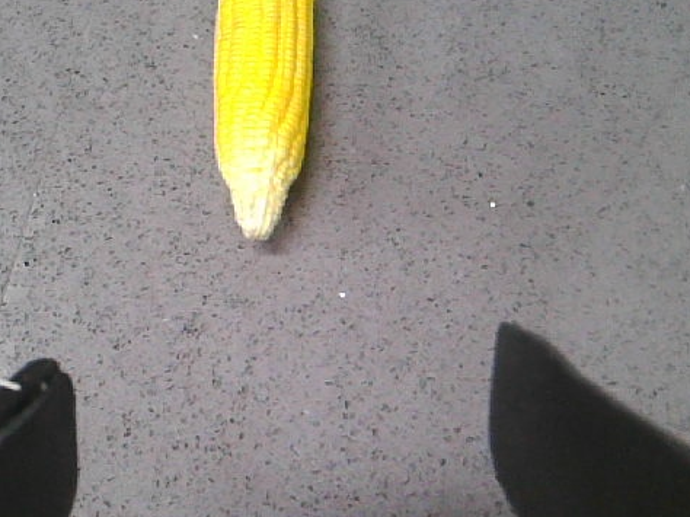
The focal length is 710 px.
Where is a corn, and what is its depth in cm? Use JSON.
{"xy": [264, 51], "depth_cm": 33.9}
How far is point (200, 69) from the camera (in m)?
0.397
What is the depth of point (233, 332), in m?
0.304
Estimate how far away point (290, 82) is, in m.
0.335
